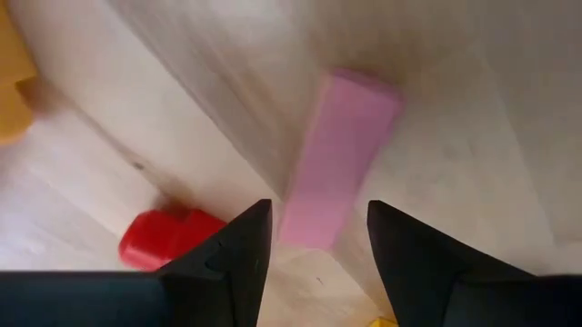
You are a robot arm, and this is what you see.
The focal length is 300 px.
What's the minimum gripper opening that fits around the long pink bar @ [338, 159]?
Roughly 2.6 cm.
Give me the range from the camera to the long pink bar @ [338, 159].
Estimated at 11.2 cm.
What distance is the red brick @ [168, 238] from the camera at?
Approximately 12.9 cm.
